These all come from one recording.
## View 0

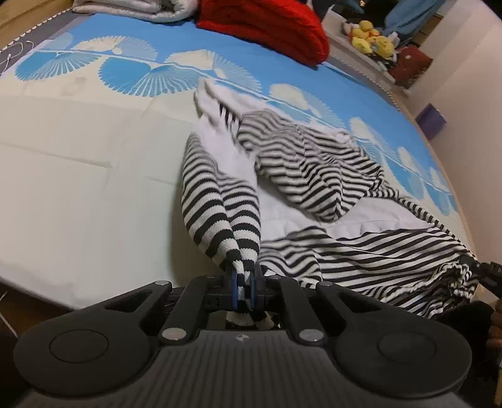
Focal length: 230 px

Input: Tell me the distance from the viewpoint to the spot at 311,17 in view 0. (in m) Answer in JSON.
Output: {"result_m": 0.69}
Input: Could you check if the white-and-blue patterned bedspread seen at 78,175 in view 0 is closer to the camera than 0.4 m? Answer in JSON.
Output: {"result": true}
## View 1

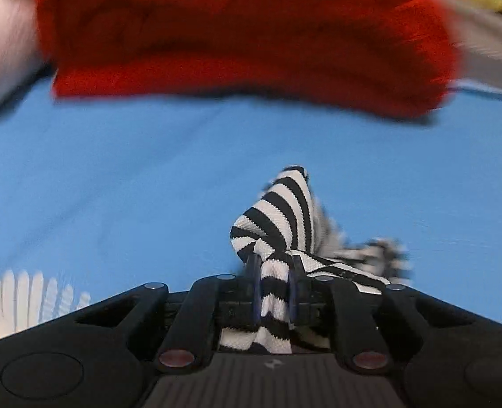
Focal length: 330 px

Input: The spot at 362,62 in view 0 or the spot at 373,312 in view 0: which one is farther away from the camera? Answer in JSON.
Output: {"result": "spot at 362,62 in view 0"}
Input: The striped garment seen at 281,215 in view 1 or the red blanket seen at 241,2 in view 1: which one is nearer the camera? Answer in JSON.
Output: {"result": "striped garment"}
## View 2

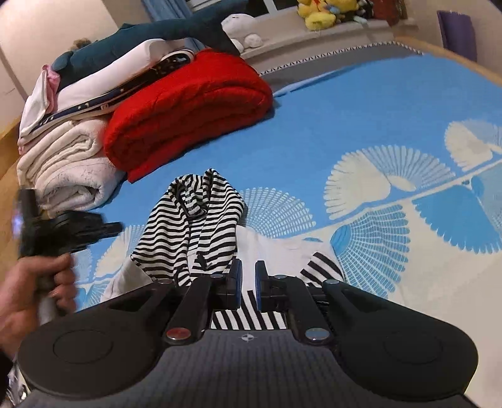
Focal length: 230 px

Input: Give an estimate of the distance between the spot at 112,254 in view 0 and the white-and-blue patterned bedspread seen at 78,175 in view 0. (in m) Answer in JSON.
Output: {"result_m": 0.14}
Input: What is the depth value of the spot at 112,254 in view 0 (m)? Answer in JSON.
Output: {"result_m": 0.25}
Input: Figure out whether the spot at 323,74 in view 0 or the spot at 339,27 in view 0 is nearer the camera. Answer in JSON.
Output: {"result": "spot at 323,74 in view 0"}
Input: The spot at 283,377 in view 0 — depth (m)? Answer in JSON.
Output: {"result_m": 0.04}
